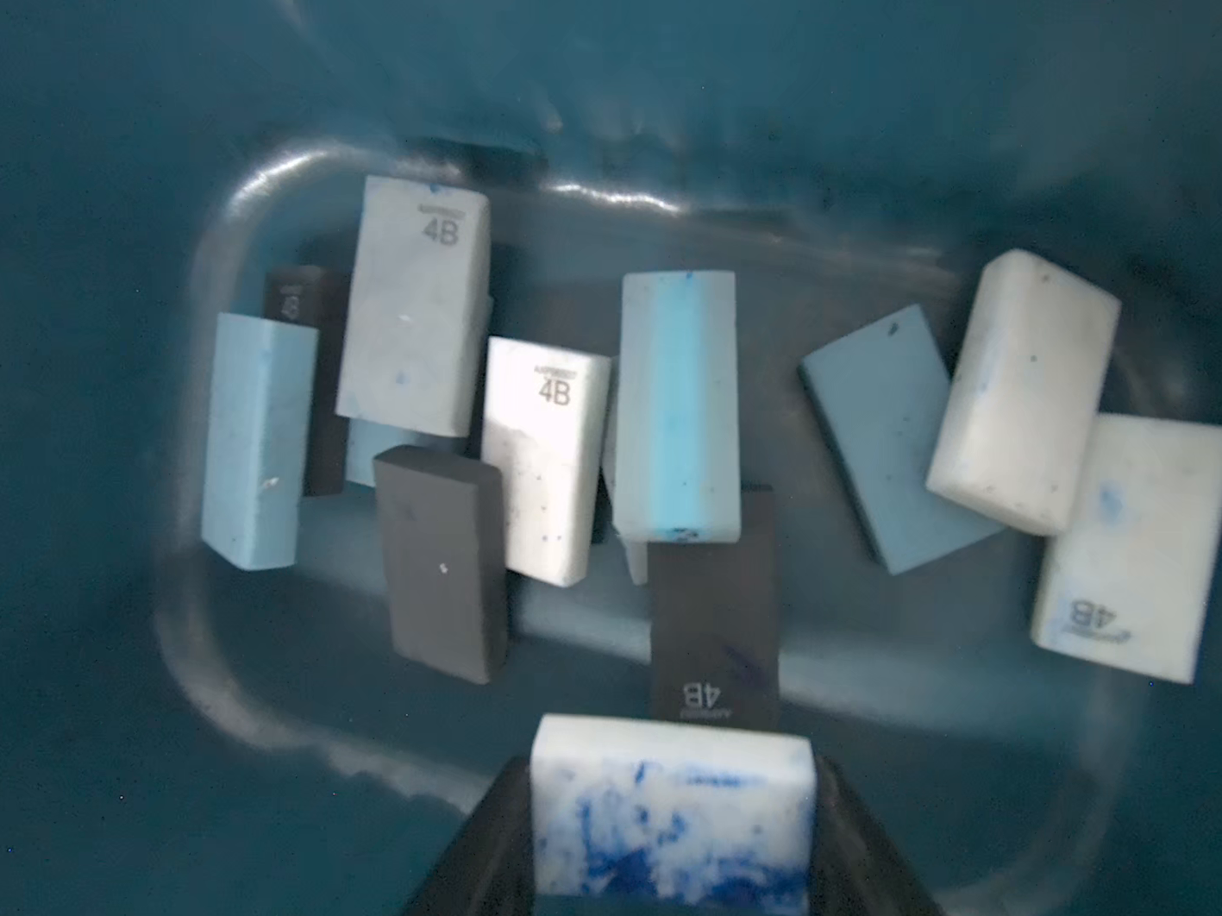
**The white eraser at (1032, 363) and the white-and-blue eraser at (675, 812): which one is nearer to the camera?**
the white-and-blue eraser

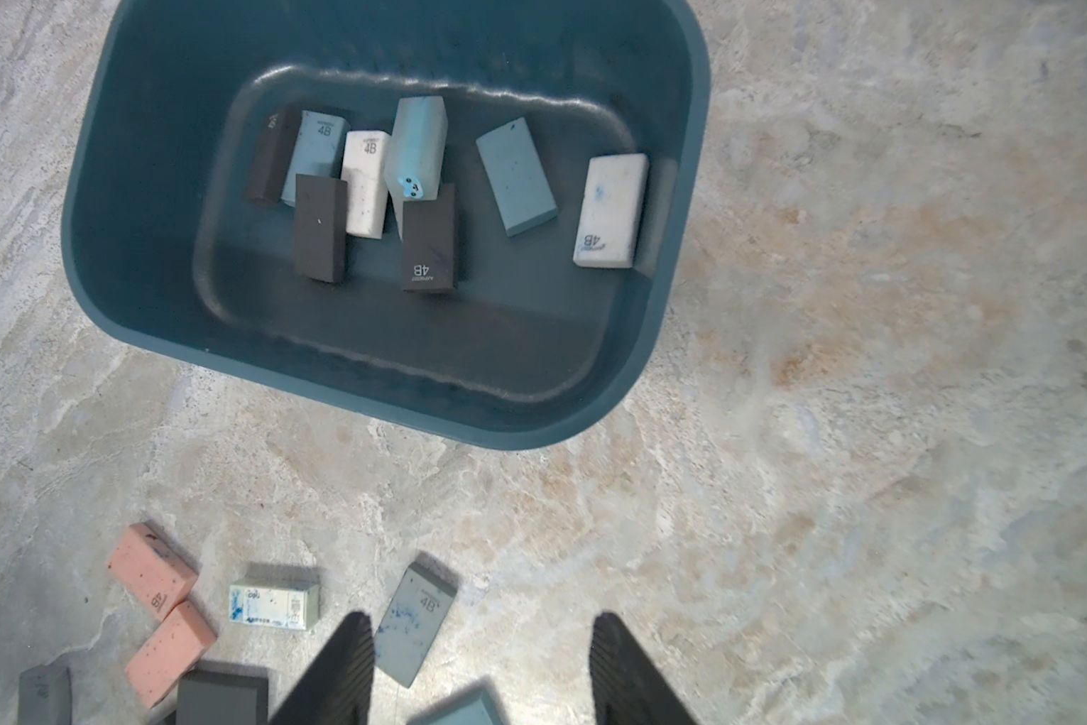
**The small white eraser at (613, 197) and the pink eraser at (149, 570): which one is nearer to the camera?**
the small white eraser

